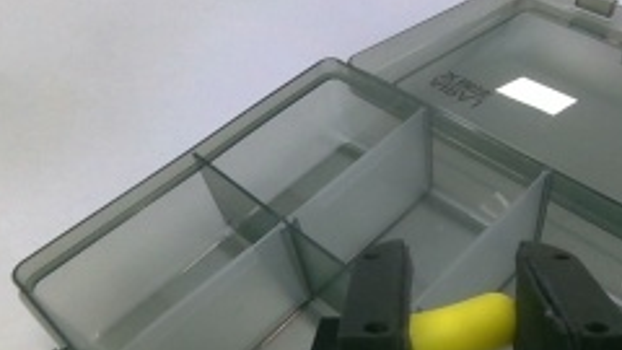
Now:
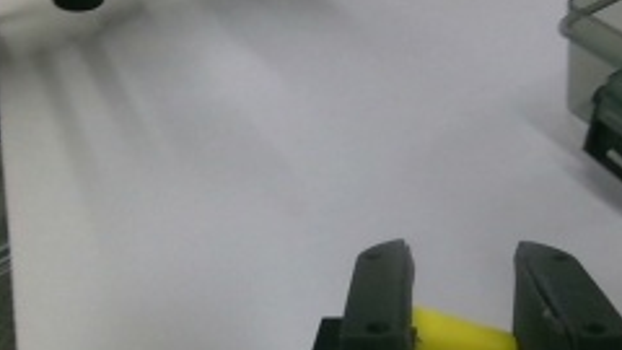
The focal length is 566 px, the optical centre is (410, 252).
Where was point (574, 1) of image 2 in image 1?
[19, 271]
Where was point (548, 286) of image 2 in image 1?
on the gripper
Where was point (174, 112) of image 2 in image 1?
out of view
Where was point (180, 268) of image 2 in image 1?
out of view
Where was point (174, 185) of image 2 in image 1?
out of view
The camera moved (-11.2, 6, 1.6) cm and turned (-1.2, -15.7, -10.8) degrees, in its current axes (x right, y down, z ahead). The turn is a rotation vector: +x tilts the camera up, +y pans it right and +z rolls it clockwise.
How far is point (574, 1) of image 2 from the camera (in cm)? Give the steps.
Match in image 1: (19, 271)
Lens distortion: small
Corrected for the turn = (19, 271) rotated by (1.2, 15.7, 10.8) degrees = (219, 207)
Disparity in x = 219 - 574 = -355 px
Pixels from centre = 219 - 410 = -191 px
Depth = (focal length * move right - pixels from centre * move ahead) / disparity = (566 * (-11.2) - (-191) * 1.6) / (-355) = (-6339.2 - (-305.6)) / (-355) = -6033.6 / (-355) = 17.0 cm
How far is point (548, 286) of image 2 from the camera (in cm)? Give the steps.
Match in image 1: it moves with the camera, so can't triangulate
Depth by eye ~ 8.4 cm
